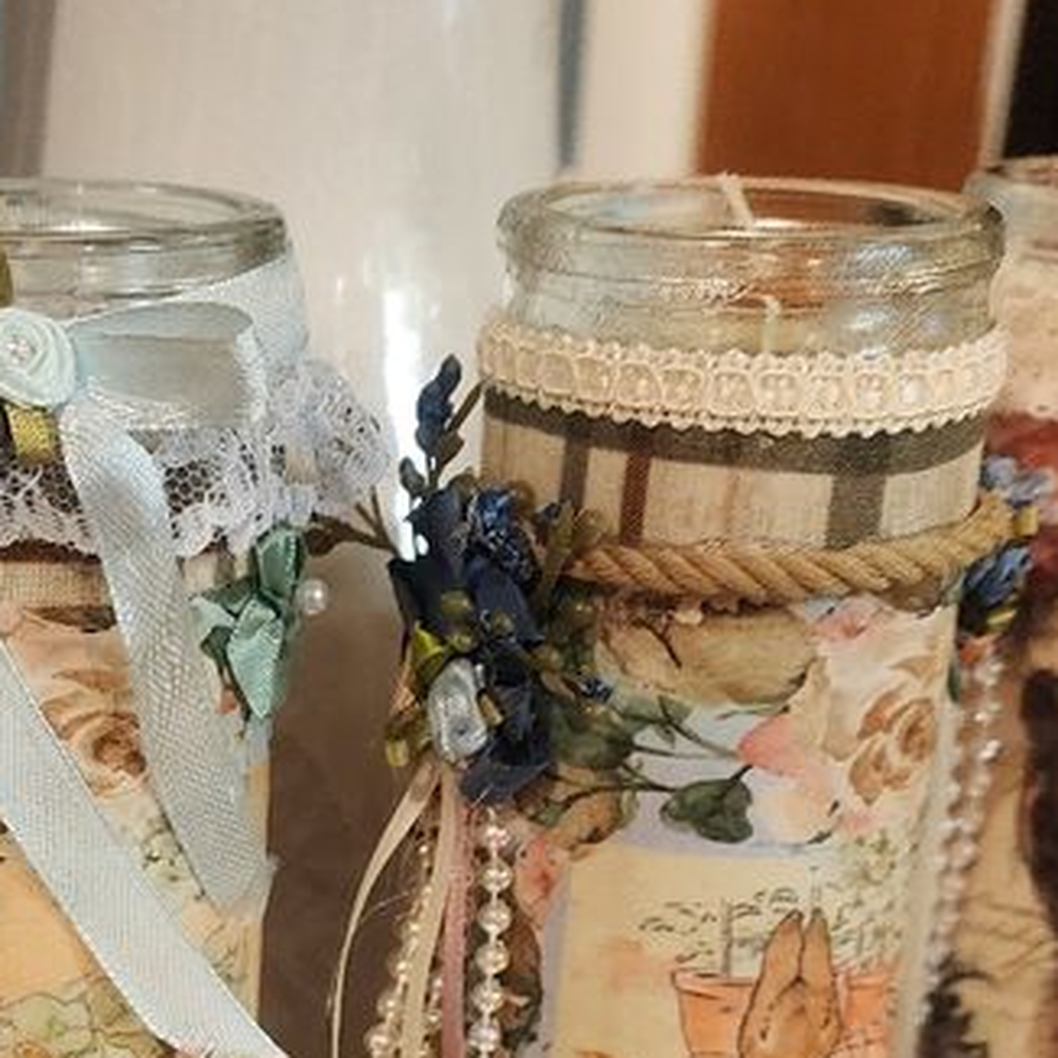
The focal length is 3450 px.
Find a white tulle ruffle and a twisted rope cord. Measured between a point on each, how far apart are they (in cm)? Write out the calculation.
White tulle ruffle: at (37, 498), depth ≈ 42.2 cm
Twisted rope cord: at (799, 563), depth ≈ 43.4 cm
Offset across the image ≈ 9.5 cm
Depth offset = 43.4 - 42.2 = 1.2 cm
Distance = √(offset across the image² + depth offset²) = √(9.5² + 1.2²) = 9.6 cm
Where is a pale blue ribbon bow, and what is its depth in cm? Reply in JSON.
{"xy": [141, 585], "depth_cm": 42.3}
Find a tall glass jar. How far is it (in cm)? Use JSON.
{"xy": [14, 949], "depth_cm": 44.3}
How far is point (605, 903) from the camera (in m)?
0.459
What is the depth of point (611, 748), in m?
0.451
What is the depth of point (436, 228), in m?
0.497
